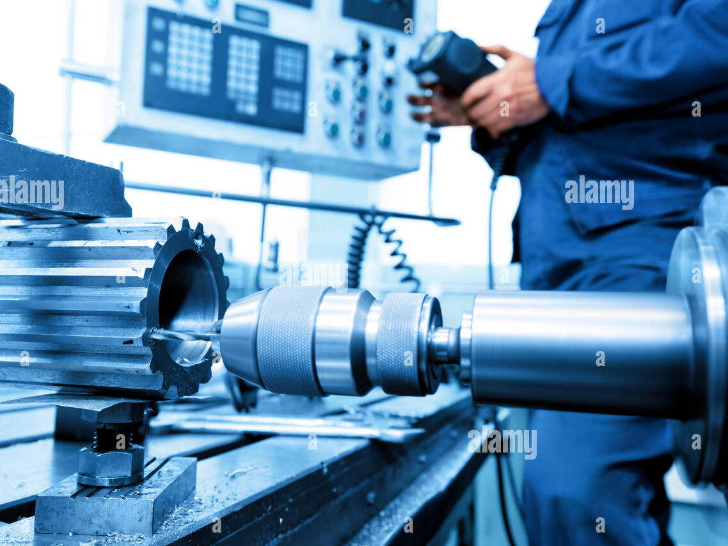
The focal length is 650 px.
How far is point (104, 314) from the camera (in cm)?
71.4
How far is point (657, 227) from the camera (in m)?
1.256
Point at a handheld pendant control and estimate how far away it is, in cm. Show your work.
Location: (451, 61)
Endpoints: (409, 60), (496, 68)
Apparent size = sqrt((496 - 409)^2 + (68 - 60)^2) = 87 px
Physical size: about 20.2 cm
Distance from the camera = focal length * physical size / apparent size = 650 * 20.2 / 87 = 150.9 cm
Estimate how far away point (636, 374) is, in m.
0.570
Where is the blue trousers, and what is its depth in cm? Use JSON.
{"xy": [599, 465], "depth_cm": 120.3}
